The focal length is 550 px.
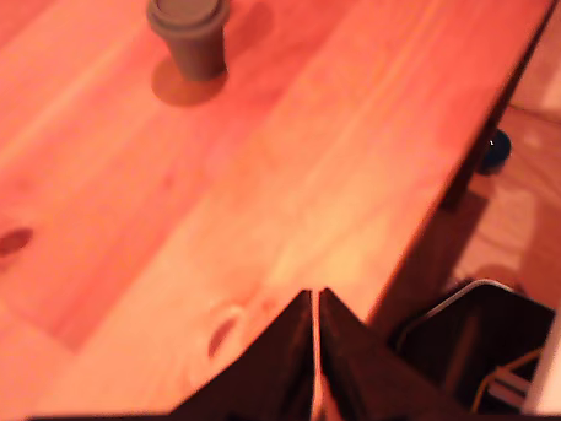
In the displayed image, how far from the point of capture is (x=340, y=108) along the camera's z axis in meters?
0.260

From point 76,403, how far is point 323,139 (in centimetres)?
14.5

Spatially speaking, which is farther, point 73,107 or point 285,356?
point 73,107

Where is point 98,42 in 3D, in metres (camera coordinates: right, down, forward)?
(-0.093, -0.087, 0.284)

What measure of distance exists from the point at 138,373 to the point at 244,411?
14.2cm

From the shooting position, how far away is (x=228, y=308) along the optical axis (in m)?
0.218

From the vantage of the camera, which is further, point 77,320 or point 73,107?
point 73,107

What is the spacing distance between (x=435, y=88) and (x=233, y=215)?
4.54 inches

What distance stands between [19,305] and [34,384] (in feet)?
0.107

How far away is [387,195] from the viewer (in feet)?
0.780

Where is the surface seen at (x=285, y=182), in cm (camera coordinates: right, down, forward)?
(0.2, -1.2, 24.3)

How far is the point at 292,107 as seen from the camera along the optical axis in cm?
26.1

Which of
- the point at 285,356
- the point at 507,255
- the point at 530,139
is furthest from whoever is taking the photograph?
the point at 530,139

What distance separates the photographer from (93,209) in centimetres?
24.0

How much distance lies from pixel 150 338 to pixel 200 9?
137 millimetres

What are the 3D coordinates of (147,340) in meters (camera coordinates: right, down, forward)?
(-0.050, 0.049, 0.213)

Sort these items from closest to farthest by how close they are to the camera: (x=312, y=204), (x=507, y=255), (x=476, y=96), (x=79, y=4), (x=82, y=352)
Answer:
(x=82, y=352) < (x=312, y=204) < (x=476, y=96) < (x=79, y=4) < (x=507, y=255)

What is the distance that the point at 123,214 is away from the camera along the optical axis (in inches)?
9.38

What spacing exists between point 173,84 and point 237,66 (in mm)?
33

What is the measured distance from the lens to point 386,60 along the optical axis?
272mm

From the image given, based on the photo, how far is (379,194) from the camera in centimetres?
23.8

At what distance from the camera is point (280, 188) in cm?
24.1
